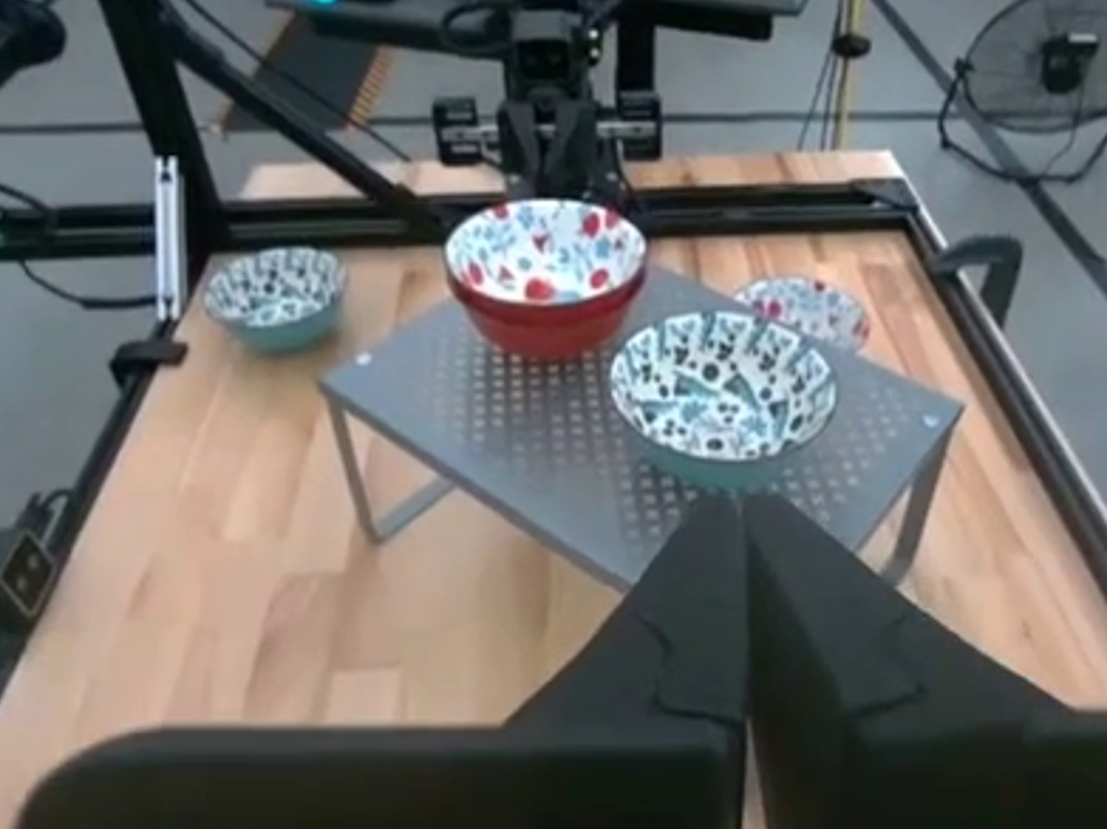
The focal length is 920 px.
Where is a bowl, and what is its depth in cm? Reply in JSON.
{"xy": [720, 374], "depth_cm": 53.1}
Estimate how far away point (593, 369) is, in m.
0.570
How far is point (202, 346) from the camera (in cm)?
81.0
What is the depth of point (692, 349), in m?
0.527
